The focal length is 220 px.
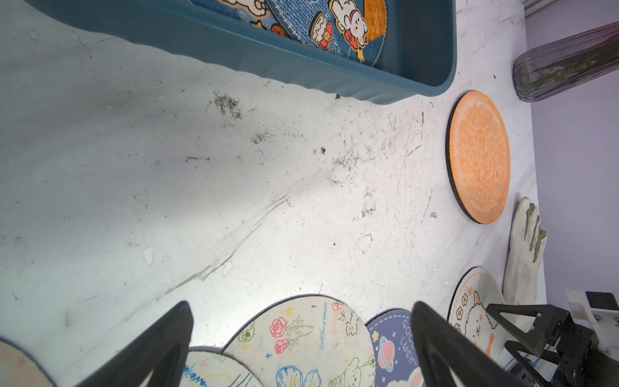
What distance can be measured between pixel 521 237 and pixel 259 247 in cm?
54.1

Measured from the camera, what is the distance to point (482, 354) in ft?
0.217

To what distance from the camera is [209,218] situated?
16.9 centimetres

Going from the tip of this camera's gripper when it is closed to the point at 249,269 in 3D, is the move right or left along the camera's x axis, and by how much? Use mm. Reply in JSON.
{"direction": "left", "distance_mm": 48}

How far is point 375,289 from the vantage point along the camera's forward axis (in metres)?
0.249

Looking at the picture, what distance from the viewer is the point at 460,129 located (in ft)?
1.130

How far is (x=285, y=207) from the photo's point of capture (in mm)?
200

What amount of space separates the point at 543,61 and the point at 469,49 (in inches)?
7.88

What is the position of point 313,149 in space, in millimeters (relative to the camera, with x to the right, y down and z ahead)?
(8, -39, 218)

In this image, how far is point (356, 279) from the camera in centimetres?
23.6

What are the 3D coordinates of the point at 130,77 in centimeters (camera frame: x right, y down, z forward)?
(-12.1, -7.3, 14.9)

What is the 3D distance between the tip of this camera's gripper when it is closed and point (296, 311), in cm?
11.7

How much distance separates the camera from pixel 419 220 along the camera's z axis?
0.293 m

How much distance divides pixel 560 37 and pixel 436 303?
25.37 inches

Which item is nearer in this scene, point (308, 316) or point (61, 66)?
point (61, 66)

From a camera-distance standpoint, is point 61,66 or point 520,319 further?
point 520,319

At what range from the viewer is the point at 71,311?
0.427 feet

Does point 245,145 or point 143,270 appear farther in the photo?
point 245,145

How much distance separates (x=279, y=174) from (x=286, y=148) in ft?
0.080

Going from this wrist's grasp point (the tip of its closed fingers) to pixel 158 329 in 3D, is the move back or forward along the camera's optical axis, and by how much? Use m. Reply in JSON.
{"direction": "back", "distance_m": 0.019}

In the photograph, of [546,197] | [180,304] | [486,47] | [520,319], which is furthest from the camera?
[546,197]

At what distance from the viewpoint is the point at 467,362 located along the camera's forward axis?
0.065 metres

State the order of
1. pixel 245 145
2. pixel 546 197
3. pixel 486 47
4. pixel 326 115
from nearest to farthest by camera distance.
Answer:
pixel 245 145, pixel 326 115, pixel 486 47, pixel 546 197

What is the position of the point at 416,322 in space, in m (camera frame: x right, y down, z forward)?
(0.047, 0.052, 0.092)

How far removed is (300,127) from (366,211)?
0.377 ft

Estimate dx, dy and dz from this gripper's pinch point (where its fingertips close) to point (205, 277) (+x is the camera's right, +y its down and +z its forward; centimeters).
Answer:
(-7.6, 1.1, 7.0)

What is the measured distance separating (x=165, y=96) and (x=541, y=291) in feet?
2.493
